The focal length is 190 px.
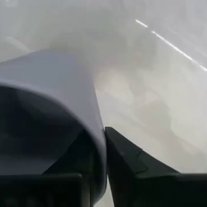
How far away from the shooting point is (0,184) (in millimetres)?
33

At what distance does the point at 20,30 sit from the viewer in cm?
17.5

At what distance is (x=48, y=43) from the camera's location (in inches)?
7.10

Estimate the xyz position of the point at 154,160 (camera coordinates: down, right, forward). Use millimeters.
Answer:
(21, 19, 71)

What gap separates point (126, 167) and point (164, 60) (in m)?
0.147

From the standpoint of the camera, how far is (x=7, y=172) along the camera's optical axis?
0.391ft

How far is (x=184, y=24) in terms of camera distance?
0.582ft

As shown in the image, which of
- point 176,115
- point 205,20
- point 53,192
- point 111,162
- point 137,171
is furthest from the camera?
point 176,115

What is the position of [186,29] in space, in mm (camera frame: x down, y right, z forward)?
(-69, 75, 179)

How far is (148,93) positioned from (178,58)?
4.5 centimetres

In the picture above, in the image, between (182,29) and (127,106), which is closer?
(182,29)

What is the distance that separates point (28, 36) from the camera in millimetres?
177

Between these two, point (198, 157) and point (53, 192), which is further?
point (198, 157)

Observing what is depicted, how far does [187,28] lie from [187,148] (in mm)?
137

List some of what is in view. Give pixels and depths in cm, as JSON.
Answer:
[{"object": "lavender mug", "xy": [18, 121], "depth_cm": 15.2}]

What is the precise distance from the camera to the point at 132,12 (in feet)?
0.564

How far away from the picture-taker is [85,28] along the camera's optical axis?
0.577 ft
